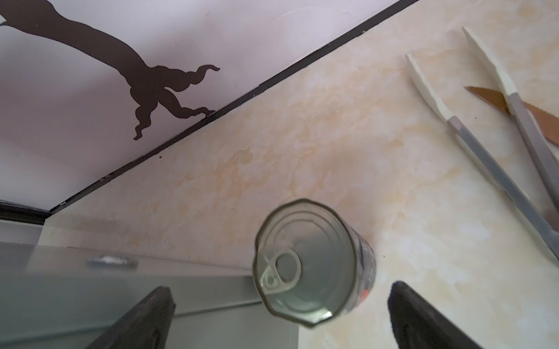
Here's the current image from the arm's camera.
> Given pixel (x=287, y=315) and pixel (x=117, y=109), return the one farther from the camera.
Probably pixel (x=117, y=109).
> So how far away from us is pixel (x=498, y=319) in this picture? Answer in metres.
Pixel (x=498, y=319) sits about 0.172 m away.
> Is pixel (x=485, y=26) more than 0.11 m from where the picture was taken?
yes
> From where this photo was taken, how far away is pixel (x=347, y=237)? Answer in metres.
It's 0.141 m away.
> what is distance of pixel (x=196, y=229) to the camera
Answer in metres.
Approximately 0.348 m.
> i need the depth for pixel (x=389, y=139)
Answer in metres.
Depth: 0.253 m.
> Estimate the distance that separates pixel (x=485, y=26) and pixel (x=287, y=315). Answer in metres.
Around 0.340 m.
